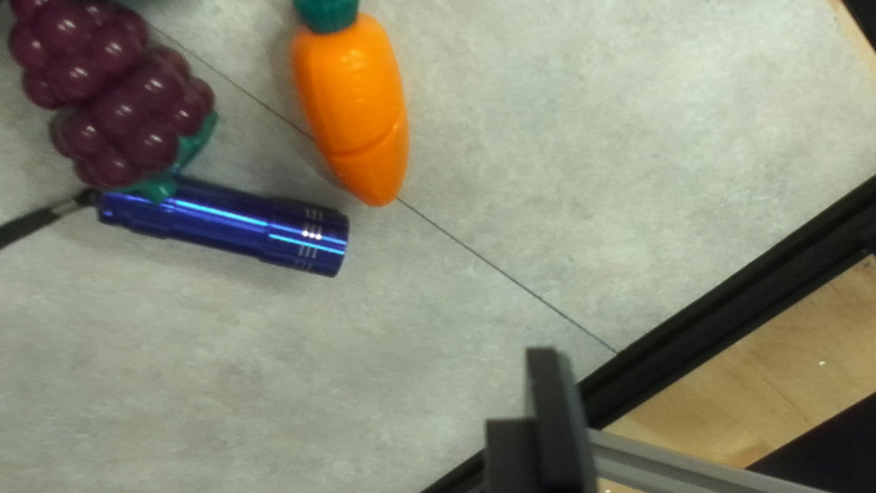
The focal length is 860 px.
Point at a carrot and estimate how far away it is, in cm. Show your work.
Location: (357, 99)
Opposite edges: (298, 103), (401, 77)
Size in pixels = sqrt((401 - 298)^2 + (103 - 77)^2) = 106 px
True size: about 3.4 cm
Distance = focal length * true size / size in pixels = 860 * 3.4 / 106 = 27.6 cm
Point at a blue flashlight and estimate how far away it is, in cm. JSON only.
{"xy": [234, 226], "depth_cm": 31.2}
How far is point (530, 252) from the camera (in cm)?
36.8
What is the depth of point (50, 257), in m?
0.335
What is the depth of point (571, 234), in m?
0.364
